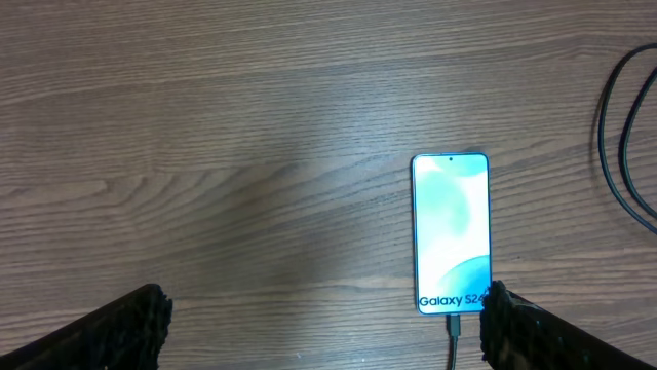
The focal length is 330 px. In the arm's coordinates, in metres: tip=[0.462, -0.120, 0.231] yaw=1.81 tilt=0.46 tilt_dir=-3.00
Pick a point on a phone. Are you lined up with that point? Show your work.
Phone: pixel (450, 174)
Where the gripper would land: (316, 220)
Error right in the image ≈ 0.130 m
Error up in the image ≈ 0.048 m
Image right, in the arm's axes = (cos(yaw), sin(yaw)) = (cos(1.81), sin(1.81)) = (-0.237, 0.972)
Image up, in the arm's axes = (-sin(yaw), cos(yaw)) = (-0.972, -0.237)
Move = error right × image right + error up × image up = 0.130 × (-0.237, 0.972) + 0.048 × (-0.972, -0.237) = (-0.077, 0.115) m
Target = tip + move = (0.462, -0.120) + (-0.077, 0.115) = (0.385, -0.005) m
Distance to move = √((-0.077)² + 0.115²) = 0.138 m
Lined up (within 0.02 m)? 0.138 ≥ 0.02, so no
